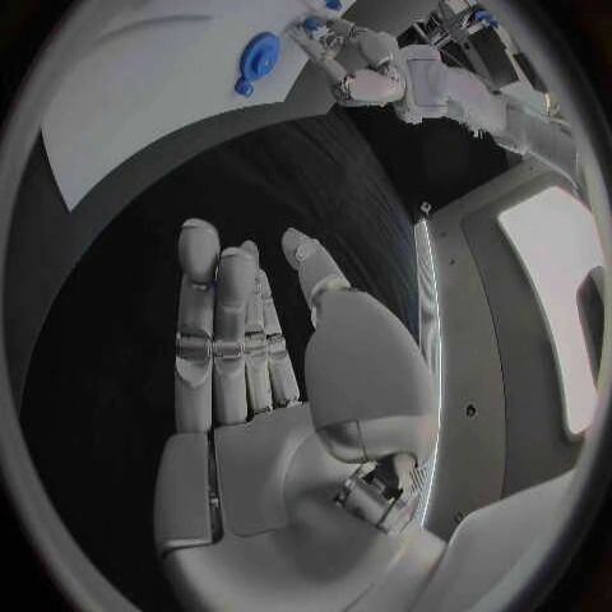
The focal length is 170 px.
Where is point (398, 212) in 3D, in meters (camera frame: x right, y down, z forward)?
(1.428, -1.094, 2.147)

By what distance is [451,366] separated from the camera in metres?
1.255

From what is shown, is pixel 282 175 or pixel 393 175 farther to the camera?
pixel 393 175

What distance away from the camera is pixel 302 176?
3.187 feet

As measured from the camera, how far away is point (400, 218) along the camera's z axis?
7.050ft

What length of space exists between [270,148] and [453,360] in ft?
6.920

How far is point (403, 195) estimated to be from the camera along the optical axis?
7.848ft

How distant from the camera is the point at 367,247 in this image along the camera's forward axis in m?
1.266

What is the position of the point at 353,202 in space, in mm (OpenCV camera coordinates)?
(438, -688, 1294)

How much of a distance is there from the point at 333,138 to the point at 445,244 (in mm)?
1888

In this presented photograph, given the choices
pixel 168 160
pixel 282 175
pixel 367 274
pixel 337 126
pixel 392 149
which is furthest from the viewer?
pixel 392 149

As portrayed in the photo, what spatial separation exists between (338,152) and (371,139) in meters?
1.248

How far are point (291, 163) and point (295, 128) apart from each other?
396mm

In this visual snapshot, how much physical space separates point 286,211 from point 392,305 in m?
1.048

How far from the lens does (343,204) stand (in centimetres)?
118.6

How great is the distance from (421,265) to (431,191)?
1.027m

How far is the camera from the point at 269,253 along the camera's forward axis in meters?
0.726

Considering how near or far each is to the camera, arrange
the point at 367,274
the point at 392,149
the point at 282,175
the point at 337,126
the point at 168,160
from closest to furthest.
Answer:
the point at 168,160 → the point at 282,175 → the point at 367,274 → the point at 337,126 → the point at 392,149

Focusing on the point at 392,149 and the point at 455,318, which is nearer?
the point at 455,318

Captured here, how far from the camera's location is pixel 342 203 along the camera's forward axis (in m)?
1.177

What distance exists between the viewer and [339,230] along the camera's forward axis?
1.077m

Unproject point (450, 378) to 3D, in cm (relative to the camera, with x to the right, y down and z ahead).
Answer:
(144.1, 56.4, 122.5)

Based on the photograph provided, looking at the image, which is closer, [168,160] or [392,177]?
[168,160]
